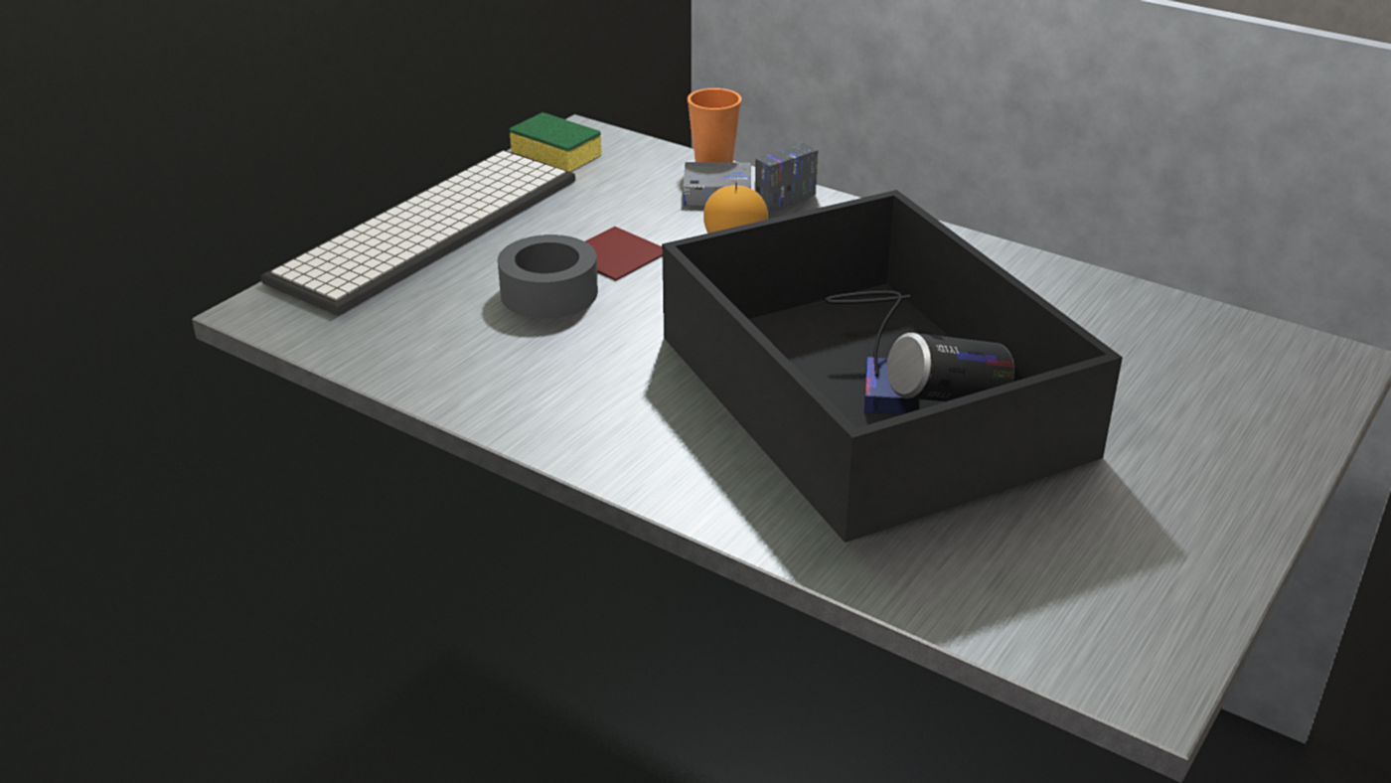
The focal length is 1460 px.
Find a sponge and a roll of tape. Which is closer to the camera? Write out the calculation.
Sponge: pixel (555, 141), depth: about 200.7 cm
Roll of tape: pixel (547, 288), depth: about 166.7 cm
Compare the depths: 166.7 < 200.7
Closer to the camera: roll of tape
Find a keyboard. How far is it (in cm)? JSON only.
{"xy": [416, 232], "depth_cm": 183.0}
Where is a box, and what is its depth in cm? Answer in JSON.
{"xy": [712, 179], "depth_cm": 192.8}
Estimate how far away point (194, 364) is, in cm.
327.6
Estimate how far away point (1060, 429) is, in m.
1.412
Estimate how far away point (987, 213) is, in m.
2.224
